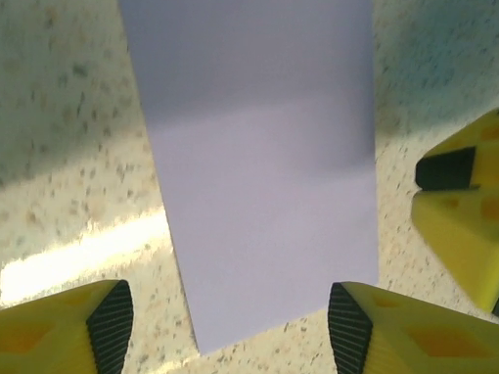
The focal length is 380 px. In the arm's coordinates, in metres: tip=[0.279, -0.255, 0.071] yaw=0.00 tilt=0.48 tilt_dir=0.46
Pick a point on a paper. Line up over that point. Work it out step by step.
Paper: pixel (249, 18)
Spot straight below the gripper: (163, 212)
Error right in the picture ≈ 0.035 m
Error up in the picture ≈ 0.071 m
Picture right, in the arm's axes = (cos(yaw), sin(yaw)) = (cos(0.00), sin(0.00)) = (1.000, 0.000)
Picture up, in the arm's axes = (-sin(yaw), cos(yaw)) = (0.000, 1.000)
Move = error right * picture right + error up * picture up = 0.035 * (1.000, 0.000) + 0.071 * (0.000, 1.000) = (0.035, 0.071) m
New position = tip + move = (0.279, -0.255) + (0.035, 0.071) = (0.314, -0.184) m
Distance to move = sqrt(0.035^2 + 0.071^2) = 0.079 m
Lined up before the move (within 0.02 m)? 0.079 >= 0.02, so no
